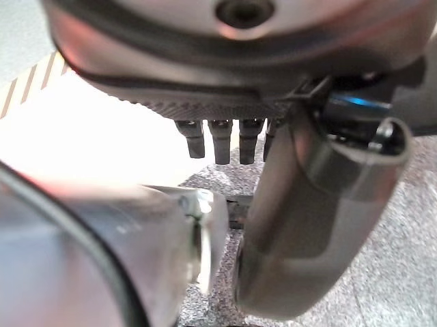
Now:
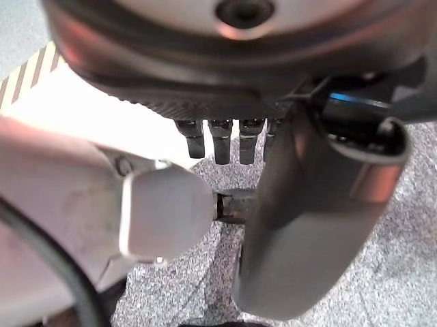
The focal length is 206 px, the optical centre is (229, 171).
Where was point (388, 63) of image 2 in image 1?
on the gripper
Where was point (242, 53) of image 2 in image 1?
on the gripper
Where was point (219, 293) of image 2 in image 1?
[222, 295]
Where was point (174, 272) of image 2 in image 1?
hidden
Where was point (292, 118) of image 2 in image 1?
on the gripper
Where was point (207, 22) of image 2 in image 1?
on the gripper
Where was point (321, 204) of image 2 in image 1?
on the gripper
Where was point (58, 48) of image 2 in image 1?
on the gripper
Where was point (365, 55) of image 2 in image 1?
on the gripper
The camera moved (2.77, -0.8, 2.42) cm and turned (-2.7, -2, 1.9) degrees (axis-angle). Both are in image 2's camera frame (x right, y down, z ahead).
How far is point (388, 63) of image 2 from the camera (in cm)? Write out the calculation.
Same point in image 1: it moves with the camera, so can't triangulate
Estimated depth ≈ 4.9 cm
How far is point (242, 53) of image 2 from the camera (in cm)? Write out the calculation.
Same point in image 1: it moves with the camera, so can't triangulate
Estimated depth ≈ 4.7 cm
